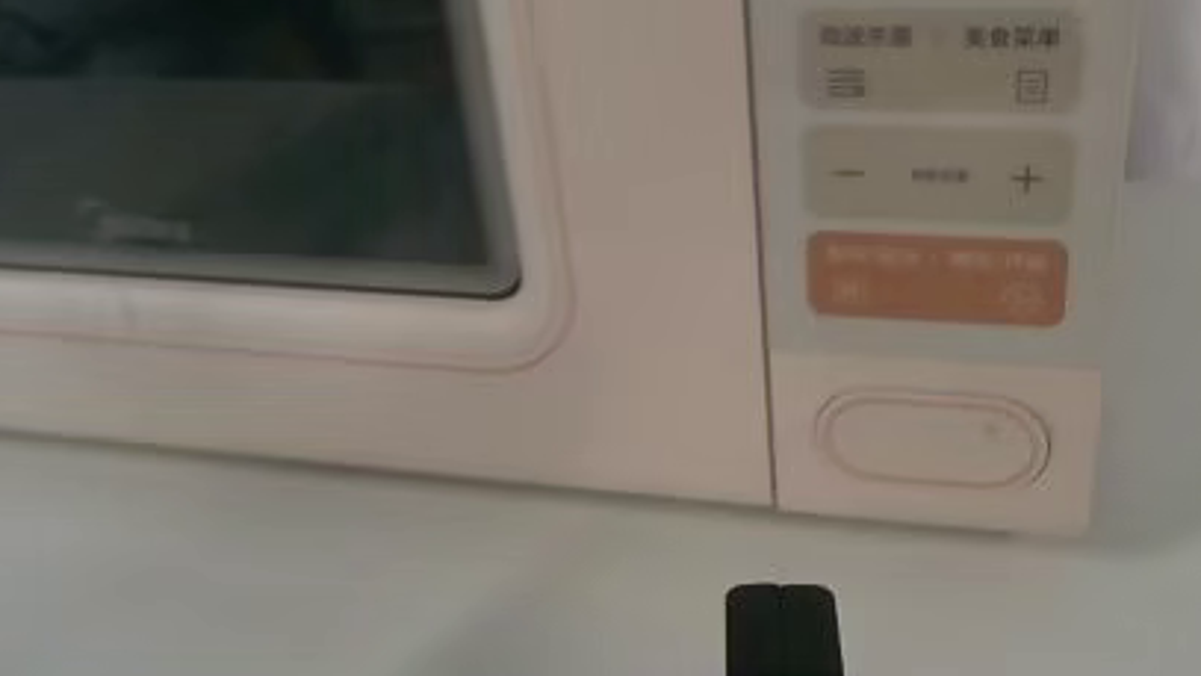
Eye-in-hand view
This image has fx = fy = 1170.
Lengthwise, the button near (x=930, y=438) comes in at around 0.057 m.
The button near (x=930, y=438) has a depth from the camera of 0.289 m.
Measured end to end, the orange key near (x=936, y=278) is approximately 0.059 m.
